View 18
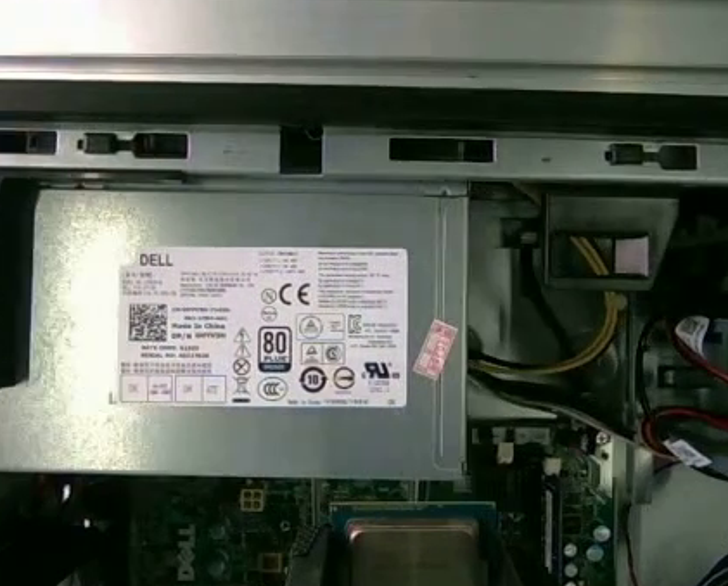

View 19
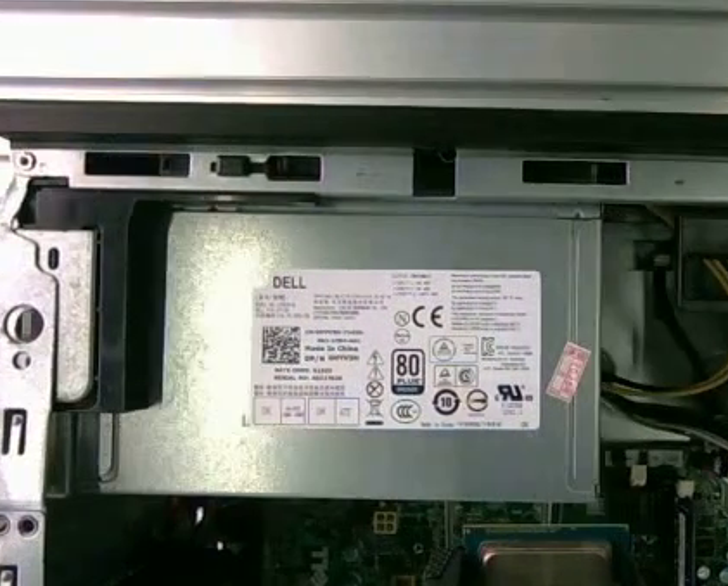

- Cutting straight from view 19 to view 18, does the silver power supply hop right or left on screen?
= left
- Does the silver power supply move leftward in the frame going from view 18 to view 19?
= no
